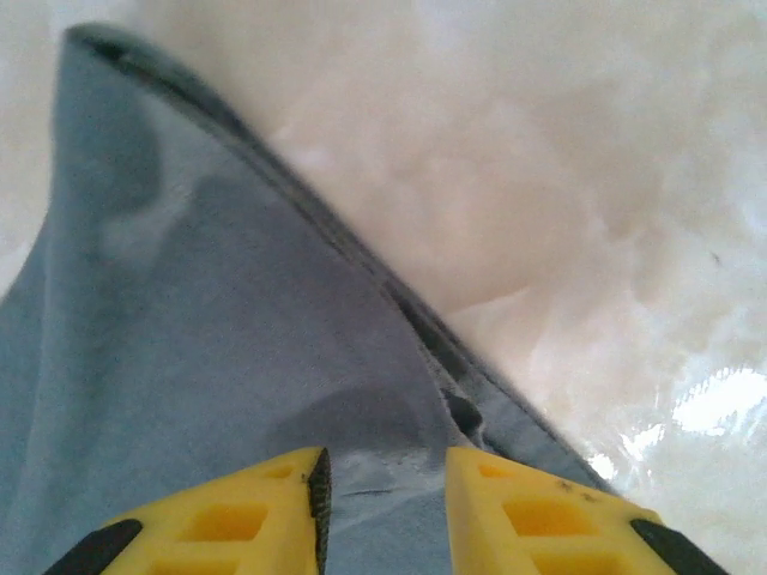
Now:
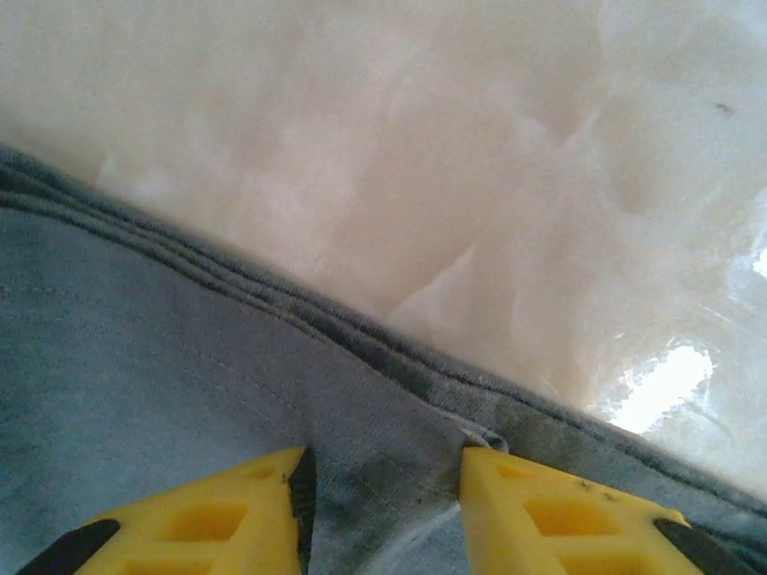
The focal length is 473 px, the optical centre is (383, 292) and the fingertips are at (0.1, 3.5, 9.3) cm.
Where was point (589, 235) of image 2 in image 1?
[608, 307]
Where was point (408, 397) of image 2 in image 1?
[443, 376]
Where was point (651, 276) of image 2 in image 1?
[638, 349]
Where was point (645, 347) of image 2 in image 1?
[617, 397]
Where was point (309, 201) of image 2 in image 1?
[428, 215]
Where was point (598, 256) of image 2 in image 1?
[608, 324]
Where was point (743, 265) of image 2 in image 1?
[696, 361]
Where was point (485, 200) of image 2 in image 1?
[550, 259]
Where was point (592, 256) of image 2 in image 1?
[604, 322]
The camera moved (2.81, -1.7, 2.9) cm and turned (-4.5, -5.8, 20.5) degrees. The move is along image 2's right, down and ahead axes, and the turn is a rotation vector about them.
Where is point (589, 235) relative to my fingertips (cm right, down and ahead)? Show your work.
Same point in image 1: (608, 307)
Lens distortion: small
Corrected for the turn = (608, 307) rotated by (4.5, 5.8, -20.5) degrees = (654, 177)
Shift in x = 654 - 589 = 65 px
Pixels from centre = 654 - 383 = 271 px
Depth = (focal length · move right - pixels from centre · move ahead) / shift = (473 · 2.81 - 271 · 2.9) / 65 = (1329.13 - 785.9) / 65 = 543.23 / 65 = 8.4 cm
Right of the camera = (x - centre x) · depth / focal length = (589 - 383) · 8.4 / 473 = 3.7 cm
Down from the camera = (y - centre y) · depth / focal length = (235 - 292) · 8.4 / 473 = -1.0 cm
From the fingertips = (right, down, depth) - fingertips = (3.7, -1.0, 8.4) - (0.1, 3.5, 9.3) = (3.6, -4.5, -0.9) cm
Is that point where the fingertips would close? no
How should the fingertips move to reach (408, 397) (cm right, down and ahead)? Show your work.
Same point in image 1: (443, 376)
Lens distortion: small
Corrected for the turn = (443, 376) rotated by (4.5, 5.8, -20.5) degrees = (510, 305)
Shift in x = 510 - 408 = 102 px
Pixels from centre = 510 - 383 = 127 px
Depth = (focal length · move right - pixels from centre · move ahead) / shift = (473 · 2.81 - 127 · 2.9) / 102 = (1329.13 - 368.3) / 102 = 960.83 / 102 = 9.4 cm
Right of the camera = (x - centre x) · depth / focal length = (408 - 383) · 9.4 / 473 = 0.5 cm
Down from the camera = (y - centre y) · depth / focal length = (397 - 292) · 9.4 / 473 = 2.1 cm
From the fingertips = (right, down, depth) - fingertips = (0.5, 2.1, 9.4) - (0.1, 3.5, 9.3) = (0.4, -1.4, 0.1) cm
Is that point where the fingertips would close? maybe
